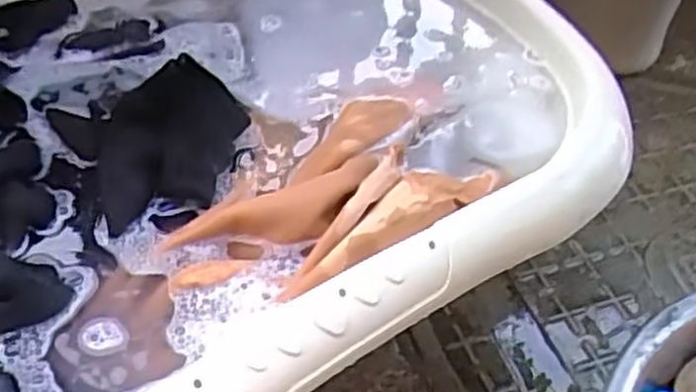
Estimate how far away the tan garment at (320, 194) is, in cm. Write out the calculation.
Edge pixels: (169, 288), (507, 179)
True size: about 26.2 cm
Apparent size = sqrt((507 - 169)^2 + (288 - 179)^2) = 355 px
Focal length: about 780 px
Depth = focal length * true size / apparent size = 780 * 26.2 / 355 = 57.6 cm
